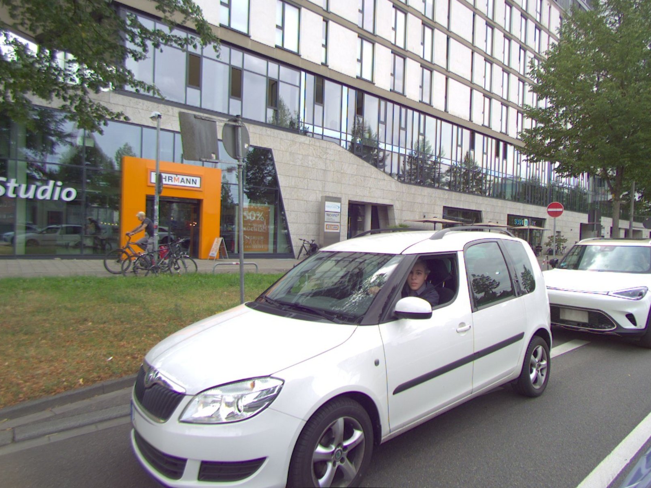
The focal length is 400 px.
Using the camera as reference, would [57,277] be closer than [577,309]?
No

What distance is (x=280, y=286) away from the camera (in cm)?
375

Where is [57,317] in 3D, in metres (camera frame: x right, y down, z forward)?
(-4.00, 1.05, 6.26)

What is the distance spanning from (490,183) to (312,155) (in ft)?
61.9

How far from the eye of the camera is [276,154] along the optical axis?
2099cm

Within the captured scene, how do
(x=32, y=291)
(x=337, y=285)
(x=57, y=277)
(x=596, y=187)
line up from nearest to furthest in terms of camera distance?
1. (x=337, y=285)
2. (x=32, y=291)
3. (x=57, y=277)
4. (x=596, y=187)

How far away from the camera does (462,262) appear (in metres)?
3.28

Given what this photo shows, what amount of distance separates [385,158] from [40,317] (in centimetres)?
2252

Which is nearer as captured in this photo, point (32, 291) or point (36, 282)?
point (32, 291)

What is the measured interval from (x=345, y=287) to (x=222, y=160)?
269cm

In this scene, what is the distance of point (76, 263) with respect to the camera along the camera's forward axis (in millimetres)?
14409

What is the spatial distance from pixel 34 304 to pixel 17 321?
134cm

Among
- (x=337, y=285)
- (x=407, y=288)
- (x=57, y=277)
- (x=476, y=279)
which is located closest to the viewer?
(x=476, y=279)

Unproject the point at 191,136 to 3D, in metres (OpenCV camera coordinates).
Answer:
(-1.73, -1.34, 5.30)

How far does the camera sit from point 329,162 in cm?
2309

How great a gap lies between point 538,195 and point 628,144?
28.2m

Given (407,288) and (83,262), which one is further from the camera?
(83,262)

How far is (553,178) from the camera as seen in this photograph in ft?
136

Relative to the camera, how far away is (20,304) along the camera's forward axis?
23.8 feet

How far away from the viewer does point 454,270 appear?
345 cm

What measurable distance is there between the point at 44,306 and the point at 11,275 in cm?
385

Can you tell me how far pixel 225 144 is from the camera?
5.97 meters

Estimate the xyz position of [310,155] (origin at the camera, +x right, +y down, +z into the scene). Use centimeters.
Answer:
(-81, -470, 2227)
